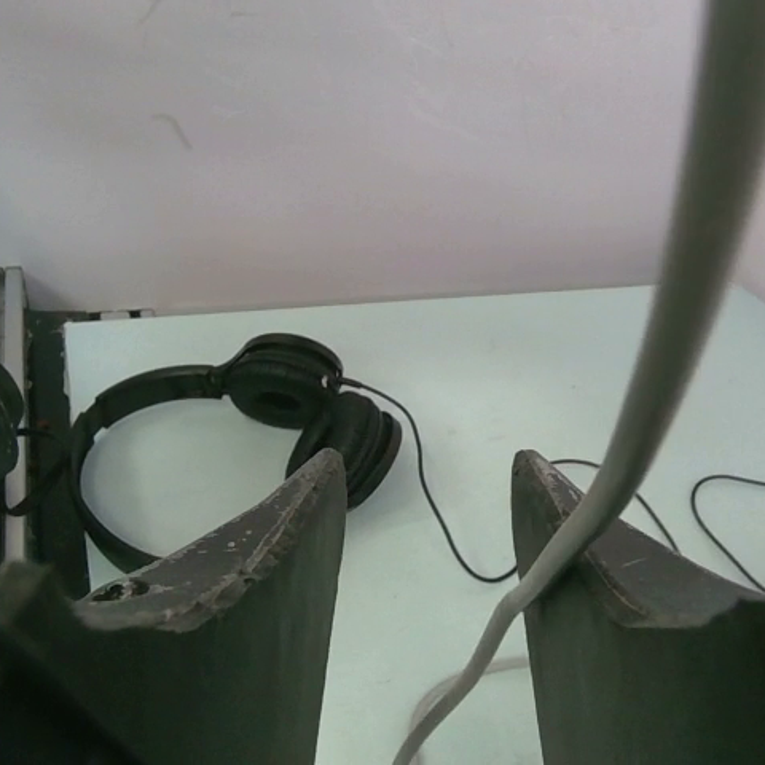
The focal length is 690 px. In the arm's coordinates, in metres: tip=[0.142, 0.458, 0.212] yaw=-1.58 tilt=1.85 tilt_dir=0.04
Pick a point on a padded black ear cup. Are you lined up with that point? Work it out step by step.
Padded black ear cup: pixel (354, 429)
Where the gripper would land if it went straight down: below the image
Offset right in the image ≈ -0.016 m
Offset up in the image ≈ 0.178 m
Image right, in the arm's axes = (cos(yaw), sin(yaw)) = (cos(-1.58), sin(-1.58)) = (-0.009, -1.000)
Image up, in the arm's axes = (-sin(yaw), cos(yaw)) = (1.000, -0.009)
Move = offset right × image right + offset up × image up = -0.016 × (-0.009, -1.000) + 0.178 × (1.000, -0.009) = (0.178, 0.014) m
Goal = tip + move = (0.142, 0.458) + (0.178, 0.014) = (0.320, 0.472) m
Length of the move = √(0.178² + 0.014²) = 0.179 m
Lined up (within 0.02 m)? 0.179 ≥ 0.02, so no
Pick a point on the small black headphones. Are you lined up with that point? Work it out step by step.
Small black headphones: pixel (279, 378)
Where the gripper would land if it went straight down: below the image
Offset right in the image ≈ -0.064 m
Offset up in the image ≈ 0.223 m
Image right, in the arm's axes = (cos(yaw), sin(yaw)) = (cos(-1.58), sin(-1.58)) = (-0.009, -1.000)
Image up, in the arm's axes = (-sin(yaw), cos(yaw)) = (1.000, -0.009)
Move = offset right × image right + offset up × image up = -0.064 × (-0.009, -1.000) + 0.223 × (1.000, -0.009) = (0.224, 0.062) m
Goal = tip + move = (0.142, 0.458) + (0.224, 0.062) = (0.366, 0.520) m
Length of the move = √(0.224² + 0.062²) = 0.232 m
Lined up (within 0.02 m)? 0.232 ≥ 0.02, so no
